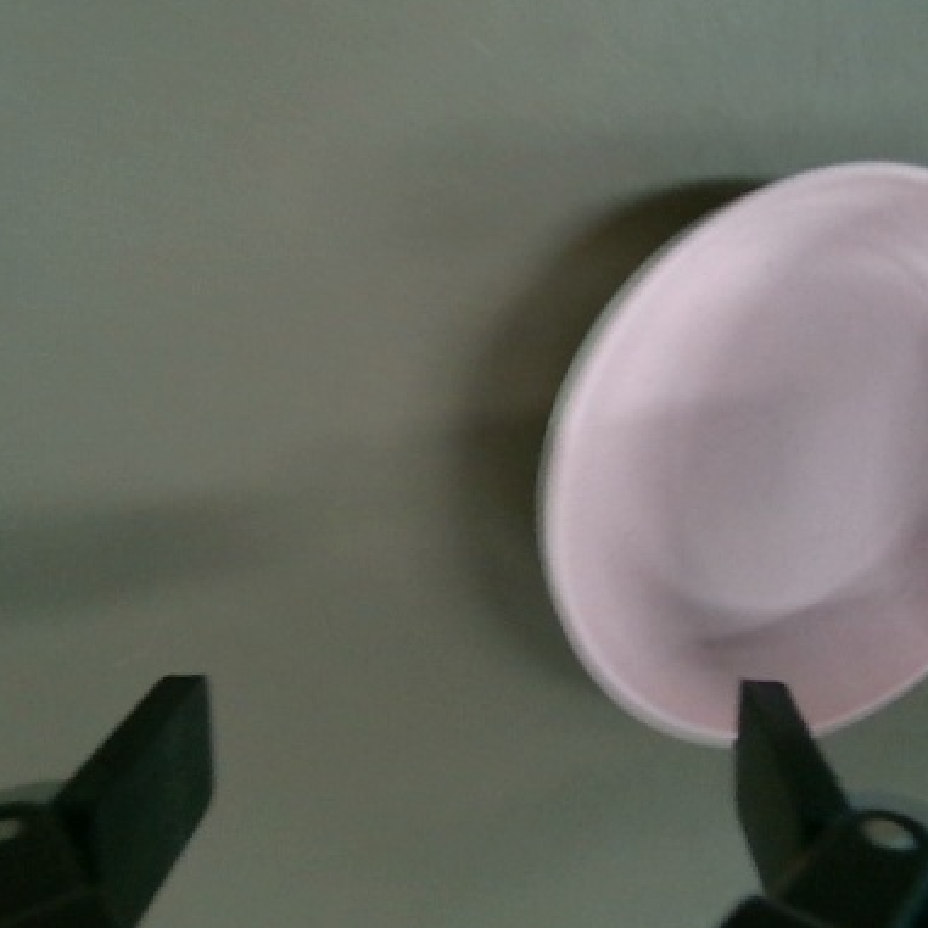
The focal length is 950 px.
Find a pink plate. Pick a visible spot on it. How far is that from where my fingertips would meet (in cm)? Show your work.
Where the fingertips would meet: pixel (472, 740), depth ≈ 16.4 cm
Pink plate: pixel (802, 422), depth ≈ 33.1 cm
Ahead = object depth − fingertip depth = 33.1 − 16.4 = 16.7 cm
Right of the fingertips ≈ 10.5 cm
Down from the fingertips ≈ -4.8 cm
Total distance = √(ahead² + right² + down²) = √(16.7² + 10.5² + (-4.8)²) = 20.3 cm
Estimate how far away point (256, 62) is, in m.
0.262
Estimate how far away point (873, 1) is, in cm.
30.9
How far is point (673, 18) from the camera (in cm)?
29.2
